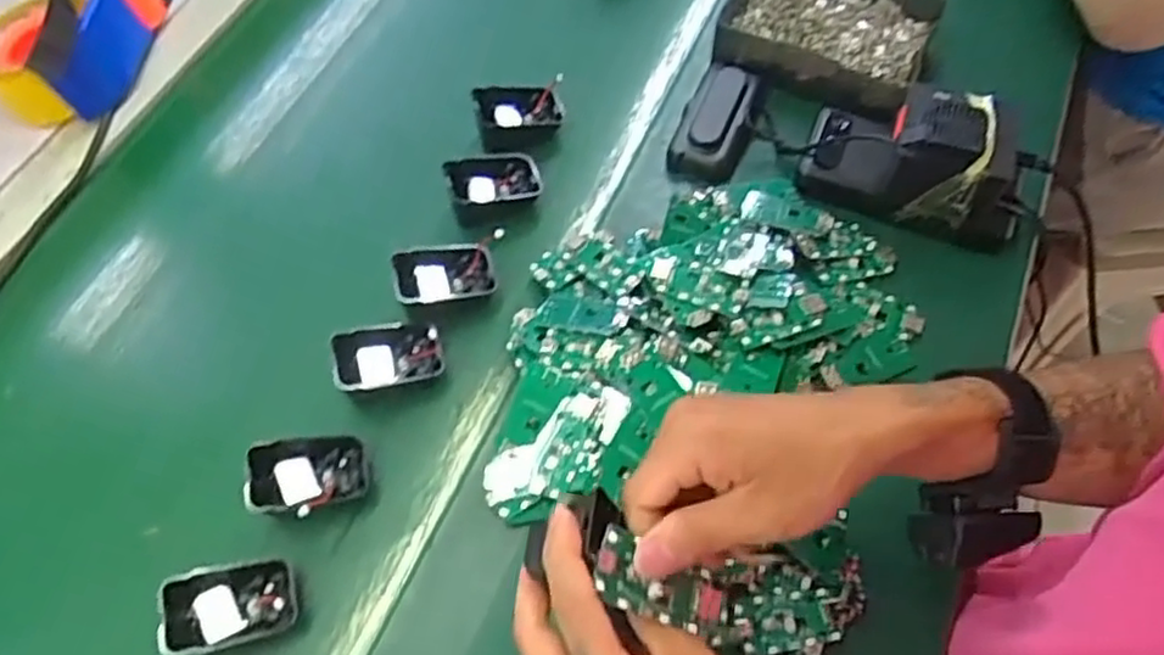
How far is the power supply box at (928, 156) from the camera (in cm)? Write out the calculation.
Edges: (816, 121), (1016, 182)
Physical size ~ 14.9 cm
Apparent size = sqrt((1016 - 816)**2 + (182 - 121)**2) = 209 px
Focal length ~ 830 px
Depth = focal length * physical size / apparent size = 830 * 14.9 / 209 = 59.2 cm
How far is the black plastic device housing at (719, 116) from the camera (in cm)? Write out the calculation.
Edges: (741, 68), (689, 182)
Physical size ~ 9.6 cm
Apparent size = sqrt((741 - 689)**2 + (182 - 68)**2) = 125 px
Depth = focal length * physical size / apparent size = 830 * 9.6 / 125 = 63.7 cm
